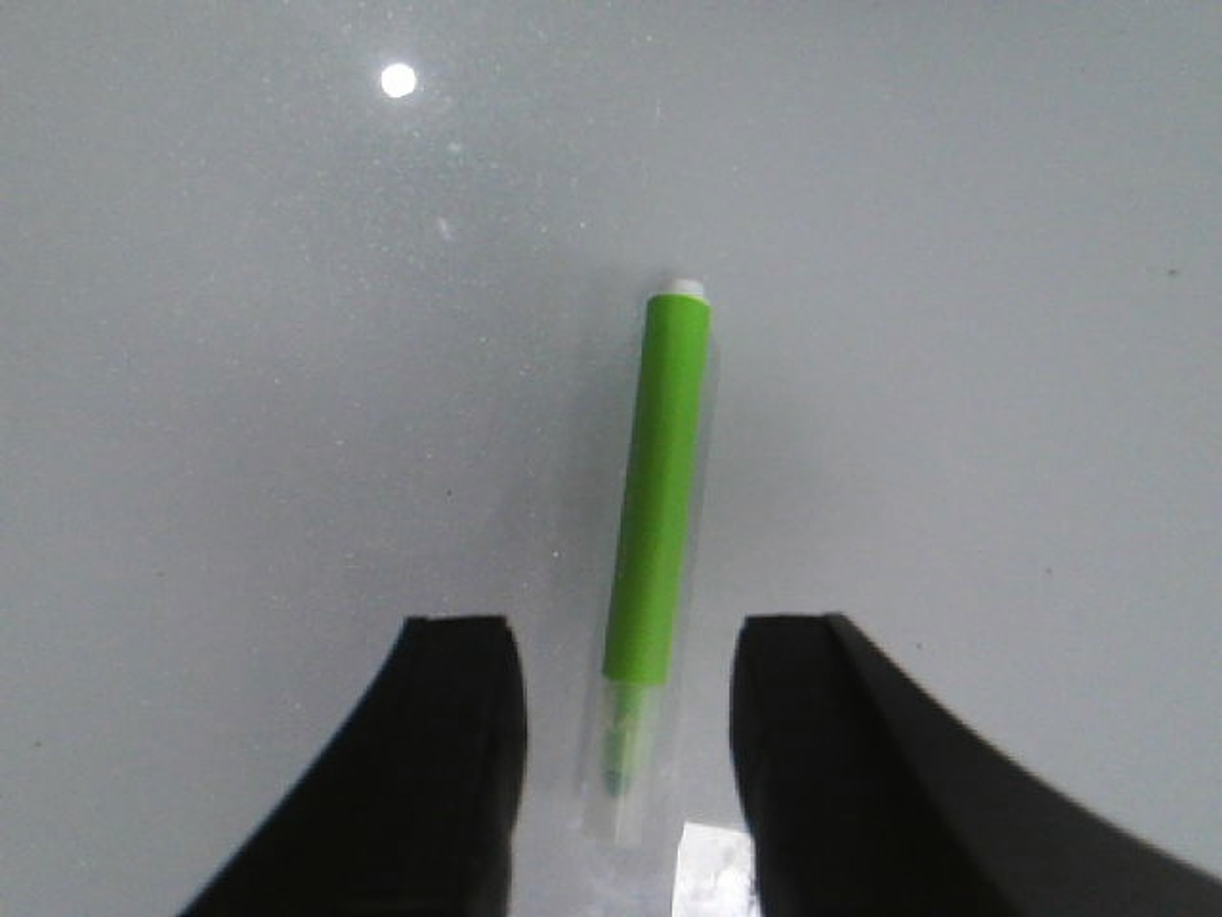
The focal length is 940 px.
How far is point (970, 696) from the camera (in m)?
0.23
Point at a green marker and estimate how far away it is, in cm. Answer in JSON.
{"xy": [646, 591], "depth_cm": 22.0}
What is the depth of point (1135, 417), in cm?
23.4
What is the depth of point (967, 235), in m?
0.24
